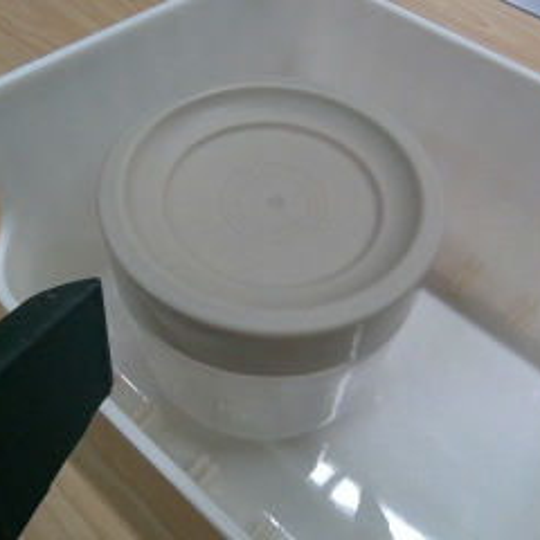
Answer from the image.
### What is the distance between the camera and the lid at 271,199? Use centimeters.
11.7 centimeters

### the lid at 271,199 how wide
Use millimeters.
74 millimeters

